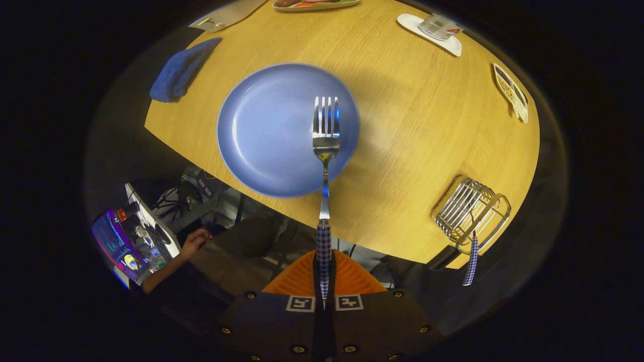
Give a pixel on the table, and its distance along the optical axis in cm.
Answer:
(402, 151), 21.2 cm
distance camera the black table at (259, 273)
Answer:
not found
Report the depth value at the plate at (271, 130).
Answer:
21.8 cm
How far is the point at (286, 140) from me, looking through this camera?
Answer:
22.1 cm
